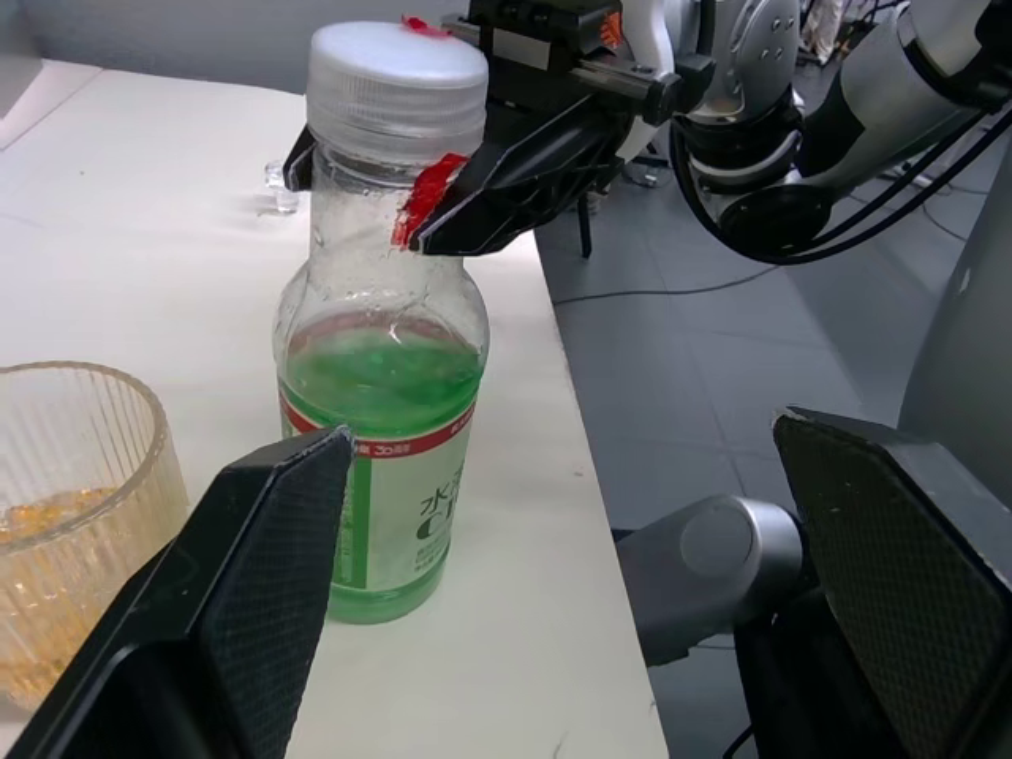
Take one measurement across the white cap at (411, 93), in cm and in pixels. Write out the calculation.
Actual size ≈ 3.7 cm
Edge pixels: (307, 86), (484, 99)
Size in pixels = sqrt((484 - 307)^2 + (99 - 86)^2) = 177 px
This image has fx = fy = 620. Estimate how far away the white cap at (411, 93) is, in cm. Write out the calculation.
Distance = focal length * actual size / size in pixels = 620 * 3.7 / 177 = 13.0 cm
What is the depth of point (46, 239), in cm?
37.5
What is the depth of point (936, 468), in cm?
7.1
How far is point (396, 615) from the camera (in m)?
0.234
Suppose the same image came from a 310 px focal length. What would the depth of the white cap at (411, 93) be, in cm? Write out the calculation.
Distance = focal length * actual size / size in pixels = 310 * 3.7 / 177 = 6.5 cm
